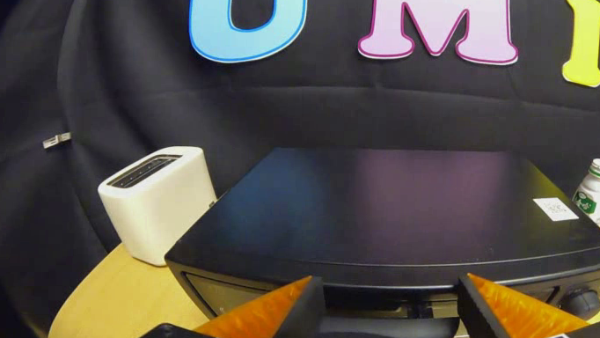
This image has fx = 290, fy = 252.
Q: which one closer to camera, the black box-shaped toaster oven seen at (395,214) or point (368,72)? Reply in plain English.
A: Pretty sure it's the black box-shaped toaster oven seen at (395,214).
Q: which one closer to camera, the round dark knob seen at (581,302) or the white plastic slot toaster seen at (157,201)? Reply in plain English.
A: Pretty sure it's the round dark knob.
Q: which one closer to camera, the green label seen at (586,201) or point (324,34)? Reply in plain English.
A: Pretty sure it's the green label seen at (586,201).
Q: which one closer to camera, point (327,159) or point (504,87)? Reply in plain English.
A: Pretty sure it's point (327,159).
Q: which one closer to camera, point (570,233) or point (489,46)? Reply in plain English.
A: Pretty sure it's point (570,233).
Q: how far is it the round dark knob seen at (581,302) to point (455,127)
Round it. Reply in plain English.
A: Roughly 54 cm.
